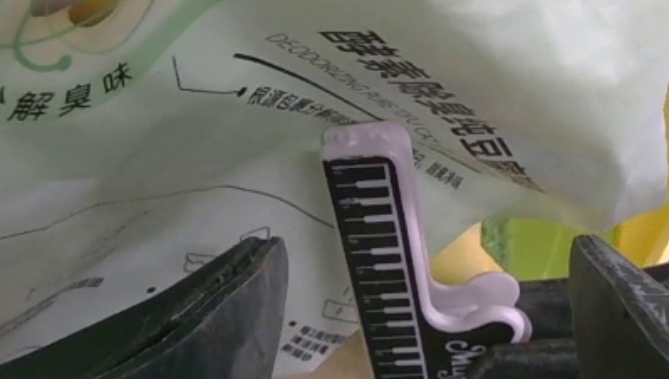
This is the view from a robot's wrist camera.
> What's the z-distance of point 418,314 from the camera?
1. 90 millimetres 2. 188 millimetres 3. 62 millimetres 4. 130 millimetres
2
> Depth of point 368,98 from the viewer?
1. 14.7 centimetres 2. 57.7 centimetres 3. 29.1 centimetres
1
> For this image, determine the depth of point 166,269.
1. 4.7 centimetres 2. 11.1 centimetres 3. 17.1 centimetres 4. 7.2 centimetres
3
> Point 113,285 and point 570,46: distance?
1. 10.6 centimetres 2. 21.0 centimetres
1
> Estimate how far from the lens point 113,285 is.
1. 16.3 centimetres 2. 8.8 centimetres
1
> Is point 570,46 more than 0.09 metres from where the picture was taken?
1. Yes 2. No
1
